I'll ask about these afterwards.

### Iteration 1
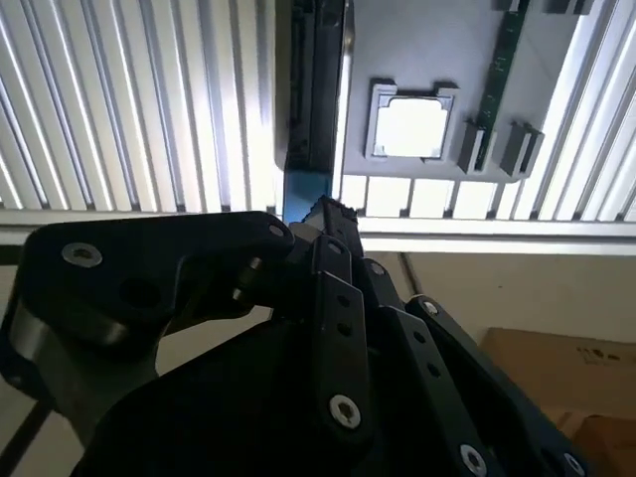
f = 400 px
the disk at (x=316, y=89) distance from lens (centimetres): 15
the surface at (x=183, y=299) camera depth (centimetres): 9
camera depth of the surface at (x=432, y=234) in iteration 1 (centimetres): 36

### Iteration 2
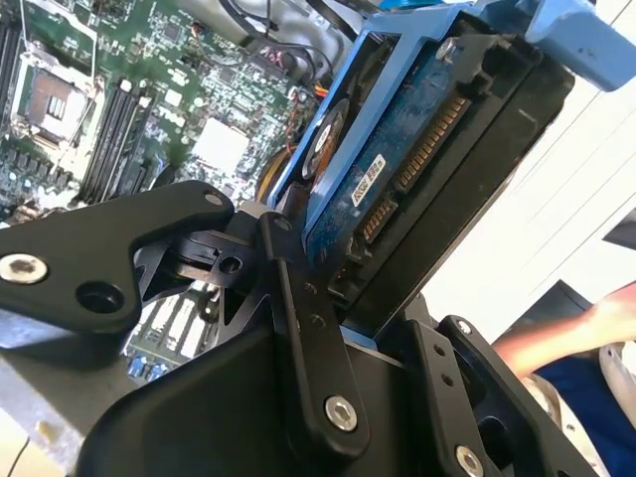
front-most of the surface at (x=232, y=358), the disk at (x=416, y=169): surface at (x=232, y=358)
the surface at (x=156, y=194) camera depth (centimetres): 10
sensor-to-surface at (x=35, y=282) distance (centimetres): 6
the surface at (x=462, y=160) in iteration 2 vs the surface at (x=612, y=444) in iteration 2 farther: surface at (x=612, y=444) in iteration 2
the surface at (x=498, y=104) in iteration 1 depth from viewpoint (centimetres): 27
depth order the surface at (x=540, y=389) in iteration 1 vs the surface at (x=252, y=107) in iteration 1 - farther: surface at (x=540, y=389) in iteration 1
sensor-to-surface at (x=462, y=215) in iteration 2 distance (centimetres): 10
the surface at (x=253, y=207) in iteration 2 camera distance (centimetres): 13
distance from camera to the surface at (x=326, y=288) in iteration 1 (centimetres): 9
